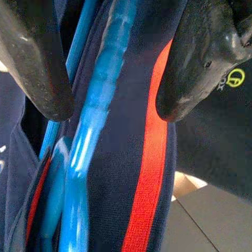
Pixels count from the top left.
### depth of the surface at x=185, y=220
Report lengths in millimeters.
864 millimeters

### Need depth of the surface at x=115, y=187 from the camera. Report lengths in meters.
0.106 meters

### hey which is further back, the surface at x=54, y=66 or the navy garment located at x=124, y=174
the navy garment located at x=124, y=174

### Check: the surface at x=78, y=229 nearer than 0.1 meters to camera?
yes

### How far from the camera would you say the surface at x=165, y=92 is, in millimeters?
90 millimeters

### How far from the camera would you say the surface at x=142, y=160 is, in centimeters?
11.5 centimeters

